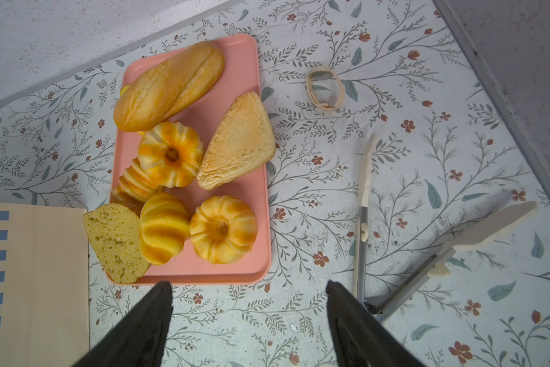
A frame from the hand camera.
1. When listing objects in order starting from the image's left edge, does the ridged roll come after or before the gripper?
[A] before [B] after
[A] before
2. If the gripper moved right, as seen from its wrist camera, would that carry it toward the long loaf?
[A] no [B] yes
[A] no
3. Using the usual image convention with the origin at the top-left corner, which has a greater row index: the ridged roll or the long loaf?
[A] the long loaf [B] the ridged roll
[B] the ridged roll
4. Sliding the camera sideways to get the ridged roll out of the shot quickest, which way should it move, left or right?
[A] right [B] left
[A] right
